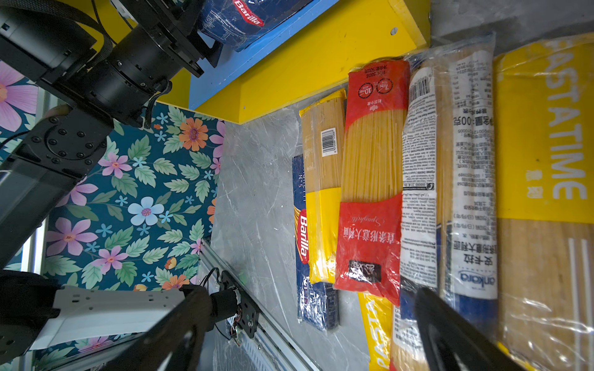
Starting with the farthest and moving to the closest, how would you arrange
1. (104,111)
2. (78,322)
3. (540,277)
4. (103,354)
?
(103,354), (78,322), (104,111), (540,277)

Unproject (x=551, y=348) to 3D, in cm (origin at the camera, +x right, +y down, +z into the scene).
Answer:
(16.9, 11.3, 14.6)

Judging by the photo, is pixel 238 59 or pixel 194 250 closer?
pixel 238 59

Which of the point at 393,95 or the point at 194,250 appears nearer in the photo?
the point at 393,95

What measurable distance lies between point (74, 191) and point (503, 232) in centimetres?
88.1

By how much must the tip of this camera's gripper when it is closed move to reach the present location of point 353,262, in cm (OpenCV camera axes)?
(5.1, 4.2, 15.2)

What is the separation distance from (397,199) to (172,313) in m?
0.22

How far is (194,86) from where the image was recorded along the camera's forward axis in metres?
0.49

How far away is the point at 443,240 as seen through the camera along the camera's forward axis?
191mm

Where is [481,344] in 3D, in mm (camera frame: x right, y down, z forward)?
(51, 47, 62)

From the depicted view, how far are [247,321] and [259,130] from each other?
449mm

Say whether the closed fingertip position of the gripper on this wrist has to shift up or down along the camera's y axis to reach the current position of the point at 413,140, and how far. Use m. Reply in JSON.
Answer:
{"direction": "up", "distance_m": 0.088}

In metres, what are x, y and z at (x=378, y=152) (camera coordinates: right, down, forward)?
(0.084, -0.031, 0.261)

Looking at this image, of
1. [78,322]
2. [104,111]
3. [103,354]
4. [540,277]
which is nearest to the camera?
[540,277]

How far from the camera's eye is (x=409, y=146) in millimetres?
224

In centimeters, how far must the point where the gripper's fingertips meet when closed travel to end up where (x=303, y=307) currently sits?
28.8

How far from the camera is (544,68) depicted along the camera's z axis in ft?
0.57

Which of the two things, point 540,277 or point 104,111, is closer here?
point 540,277

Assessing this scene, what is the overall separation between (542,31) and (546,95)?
0.262 ft

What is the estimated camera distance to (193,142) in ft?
2.38

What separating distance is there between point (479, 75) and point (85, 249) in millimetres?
928

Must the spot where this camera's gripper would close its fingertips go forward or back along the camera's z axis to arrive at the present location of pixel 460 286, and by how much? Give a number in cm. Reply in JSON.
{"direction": "forward", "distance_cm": 8.5}

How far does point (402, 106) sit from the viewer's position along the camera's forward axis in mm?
260

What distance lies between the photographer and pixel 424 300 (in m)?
0.08

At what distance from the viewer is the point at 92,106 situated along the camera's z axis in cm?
24.1

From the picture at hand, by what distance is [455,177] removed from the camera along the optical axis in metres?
0.19

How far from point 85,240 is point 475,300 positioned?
2.870 ft
